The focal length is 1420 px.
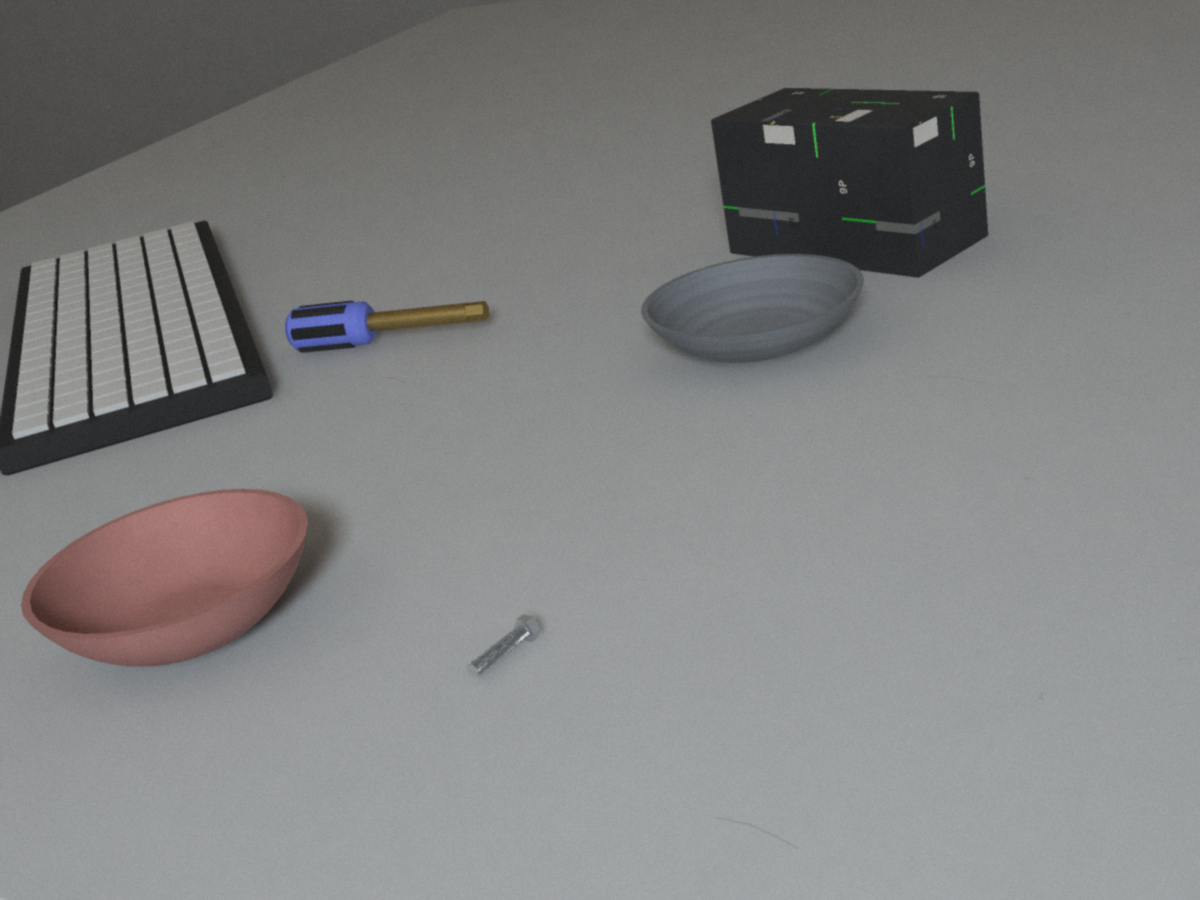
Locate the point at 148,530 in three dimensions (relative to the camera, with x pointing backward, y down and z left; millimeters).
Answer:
(-533, 30, 170)

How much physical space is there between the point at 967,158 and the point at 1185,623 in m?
0.349

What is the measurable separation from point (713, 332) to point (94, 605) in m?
0.300

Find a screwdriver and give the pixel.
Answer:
[366,323]

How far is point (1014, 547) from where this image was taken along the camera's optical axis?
0.456 metres

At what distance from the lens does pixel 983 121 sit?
919 millimetres

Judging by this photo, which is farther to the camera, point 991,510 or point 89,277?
point 89,277

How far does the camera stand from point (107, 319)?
81.4cm

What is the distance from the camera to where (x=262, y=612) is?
18.88 inches

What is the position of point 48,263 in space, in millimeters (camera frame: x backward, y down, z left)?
(-958, -126, 373)

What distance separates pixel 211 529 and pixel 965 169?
400 mm

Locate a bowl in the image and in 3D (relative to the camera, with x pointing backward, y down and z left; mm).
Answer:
(169, 577), at (-529, 48, 161)

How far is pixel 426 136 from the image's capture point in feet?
3.905

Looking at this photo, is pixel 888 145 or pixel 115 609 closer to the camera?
pixel 115 609

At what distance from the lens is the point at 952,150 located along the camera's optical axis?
0.684m

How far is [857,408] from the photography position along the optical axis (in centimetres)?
56.9

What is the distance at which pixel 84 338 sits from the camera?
78.7 cm

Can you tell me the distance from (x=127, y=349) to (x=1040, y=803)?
57.0 cm

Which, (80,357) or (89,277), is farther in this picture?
(89,277)
